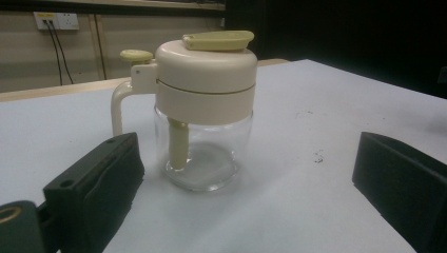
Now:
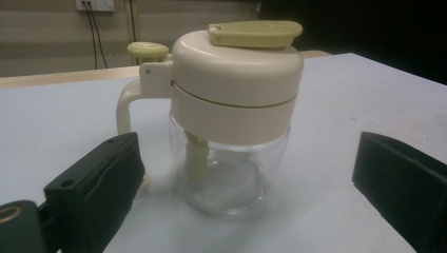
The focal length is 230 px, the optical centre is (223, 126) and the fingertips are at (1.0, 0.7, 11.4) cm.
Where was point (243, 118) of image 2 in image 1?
[214, 103]
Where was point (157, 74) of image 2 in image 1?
[145, 74]
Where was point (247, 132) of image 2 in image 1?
[219, 114]
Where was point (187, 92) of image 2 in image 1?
[170, 86]
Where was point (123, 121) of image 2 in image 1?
[117, 120]
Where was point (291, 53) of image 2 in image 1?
[248, 53]
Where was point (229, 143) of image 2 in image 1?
[205, 124]
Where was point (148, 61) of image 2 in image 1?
[137, 64]
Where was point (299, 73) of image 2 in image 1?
[255, 68]
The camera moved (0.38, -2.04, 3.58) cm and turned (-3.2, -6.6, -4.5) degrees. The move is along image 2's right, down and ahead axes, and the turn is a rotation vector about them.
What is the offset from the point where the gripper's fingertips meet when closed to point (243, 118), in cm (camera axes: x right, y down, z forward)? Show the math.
Match in image 1: (214, 103)
Lens distortion: small
With the camera's turn undone = (214, 103) rotated by (3.2, 6.6, 4.5) degrees = (243, 90)
Disparity in y = 90 - 118 = -28 px
Pixels from centre = 90 - 126 = -36 px
Depth = (focal length * move down - pixels from centre * move ahead) / disparity = (230 * (-2.04) - (-36) * 3.58) / (-28) = (-469.2 - (-128.88)) / (-28) = -340.32 / (-28) = 12.2 cm
Right of the camera = (x - centre x) * depth / focal length = (243 - 223) * 12.2 / 230 = 1.1 cm
Down from the camera = (y - centre y) * depth / focal length = (118 - 126) * 12.2 / 230 = -0.4 cm
Offset = (right, down, depth) - fingertips = (1.1, -0.4, 12.2) - (1.0, 0.7, 11.4) = (0.1, -1.1, 0.8) cm
Between the fingers? maybe
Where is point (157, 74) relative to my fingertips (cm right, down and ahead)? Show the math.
Match in image 1: (145, 74)
Lens distortion: small
With the camera's turn undone = (145, 74) rotated by (3.2, 6.6, 4.5) degrees = (177, 57)
Disparity in x = 177 - 157 = 20 px
Pixels from centre = 177 - 223 = -46 px
Depth = (focal length * move right - pixels from centre * move ahead) / disparity = (230 * 0.38 - (-46) * 3.58) / 20 = (87.4 - (-164.68)) / 20 = 252.08 / 20 = 12.6 cm
Right of the camera = (x - centre x) * depth / focal length = (157 - 223) * 12.6 / 230 = -3.6 cm
Down from the camera = (y - centre y) * depth / focal length = (74 - 126) * 12.6 / 230 = -2.8 cm
Offset = (right, down, depth) - fingertips = (-3.6, -2.8, 12.6) - (1.0, 0.7, 11.4) = (-4.6, -3.5, 1.2) cm
Between the fingers? no
